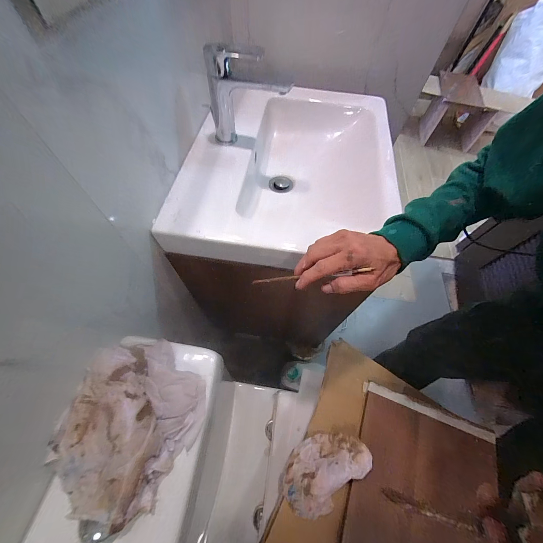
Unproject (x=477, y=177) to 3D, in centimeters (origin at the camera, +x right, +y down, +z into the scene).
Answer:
(27.1, -12.4, 31.2)

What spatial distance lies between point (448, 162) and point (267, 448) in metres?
2.333

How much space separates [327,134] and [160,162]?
17.72 inches

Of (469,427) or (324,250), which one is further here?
(469,427)

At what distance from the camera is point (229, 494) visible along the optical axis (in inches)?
22.77

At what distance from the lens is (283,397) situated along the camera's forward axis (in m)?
0.662

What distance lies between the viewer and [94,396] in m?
0.295

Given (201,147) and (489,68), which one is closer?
(201,147)

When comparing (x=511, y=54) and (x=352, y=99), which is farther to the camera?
(x=511, y=54)

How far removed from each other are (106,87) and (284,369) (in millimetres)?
917

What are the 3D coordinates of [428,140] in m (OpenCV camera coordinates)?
(1.305, -1.092, 1.971)

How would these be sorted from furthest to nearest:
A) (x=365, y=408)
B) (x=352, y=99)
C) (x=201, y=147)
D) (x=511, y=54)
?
(x=511, y=54) → (x=352, y=99) → (x=365, y=408) → (x=201, y=147)

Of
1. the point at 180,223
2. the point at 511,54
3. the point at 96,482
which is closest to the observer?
the point at 96,482

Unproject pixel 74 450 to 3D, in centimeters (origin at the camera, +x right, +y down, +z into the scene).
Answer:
(-22.8, 20.7, 27.5)

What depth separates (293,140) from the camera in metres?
0.641

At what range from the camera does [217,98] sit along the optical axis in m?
0.454

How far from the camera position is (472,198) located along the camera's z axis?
310 millimetres

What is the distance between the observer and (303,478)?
0.477 metres

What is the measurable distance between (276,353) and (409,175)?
1807mm

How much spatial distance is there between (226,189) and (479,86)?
8.282 feet

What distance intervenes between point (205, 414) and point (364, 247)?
11.92 inches

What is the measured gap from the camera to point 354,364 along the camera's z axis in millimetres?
619

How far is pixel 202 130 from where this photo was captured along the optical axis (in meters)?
0.546
